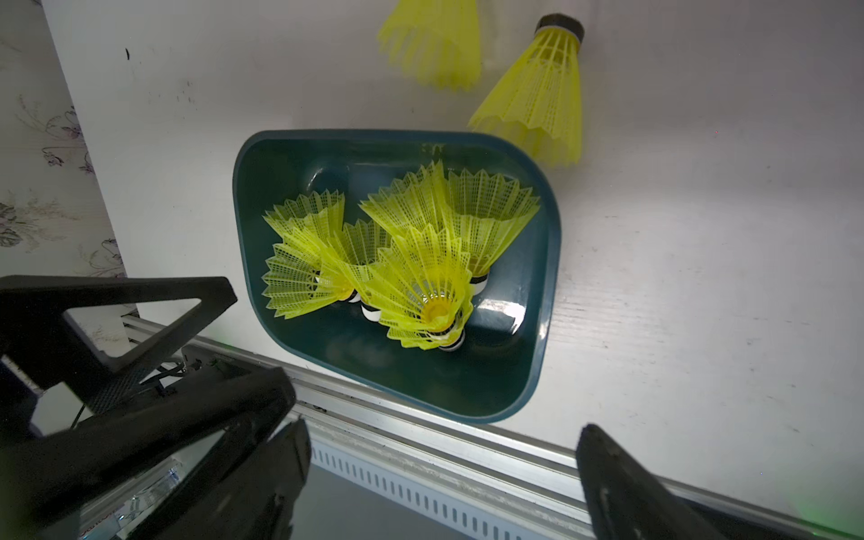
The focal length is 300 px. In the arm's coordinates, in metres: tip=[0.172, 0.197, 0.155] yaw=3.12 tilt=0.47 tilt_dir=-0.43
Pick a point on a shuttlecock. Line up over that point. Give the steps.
Shuttlecock: at (529, 111)
Where the gripper would land: (518, 288)
Gap right in the image ≈ 0.005 m
Gap up in the image ≈ 0.102 m
Image right, in the arm's axes = (cos(yaw), sin(yaw)) = (cos(3.12), sin(3.12)) = (-1.000, 0.022)
Image up, in the arm's axes = (-sin(yaw), cos(yaw)) = (-0.022, -1.000)
Move = gap right * image right + gap up * image up = 0.005 * (-1.000, 0.022) + 0.102 * (-0.022, -1.000) = (-0.007, -0.102) m
Target = tip + move = (0.172, 0.197) + (-0.007, -0.102) = (0.165, 0.095) m
Distance to move = sqrt((-0.007)^2 + (-0.102)^2) = 0.102 m
Lined up before moving (within 0.02 m)? 0.102 >= 0.02, so no
